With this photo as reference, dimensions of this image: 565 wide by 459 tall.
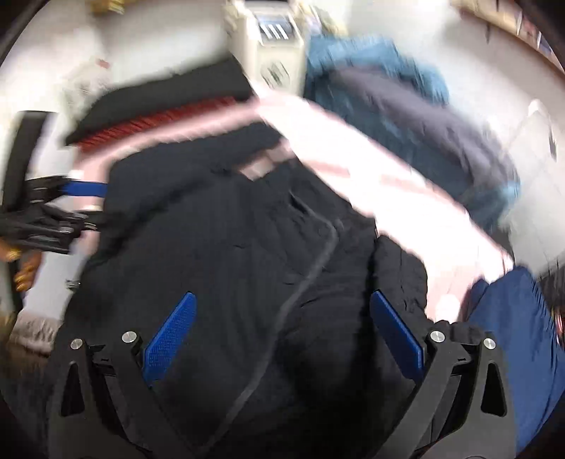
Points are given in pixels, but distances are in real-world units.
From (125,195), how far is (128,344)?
290 mm

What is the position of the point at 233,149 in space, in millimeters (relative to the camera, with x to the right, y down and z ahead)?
(-81, -148, 369)

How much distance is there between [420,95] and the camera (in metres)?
0.892

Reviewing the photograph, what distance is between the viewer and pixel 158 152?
1.086 ft

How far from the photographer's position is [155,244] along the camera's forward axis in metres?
0.247

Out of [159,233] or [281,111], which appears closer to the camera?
[159,233]

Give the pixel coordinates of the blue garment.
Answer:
[511,336]

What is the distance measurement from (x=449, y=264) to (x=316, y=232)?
280 mm

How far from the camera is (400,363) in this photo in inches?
2.72

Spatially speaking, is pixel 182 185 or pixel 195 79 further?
pixel 195 79

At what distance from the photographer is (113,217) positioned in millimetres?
232

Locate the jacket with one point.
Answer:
[247,246]

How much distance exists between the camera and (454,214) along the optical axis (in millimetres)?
383

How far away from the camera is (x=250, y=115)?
0.527m

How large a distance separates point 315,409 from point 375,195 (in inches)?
14.61

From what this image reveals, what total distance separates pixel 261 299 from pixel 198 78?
643 mm

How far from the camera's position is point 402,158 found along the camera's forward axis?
0.770 metres

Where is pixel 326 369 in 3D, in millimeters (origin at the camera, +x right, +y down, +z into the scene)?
(48, 137, 177)

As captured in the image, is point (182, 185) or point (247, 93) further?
point (247, 93)
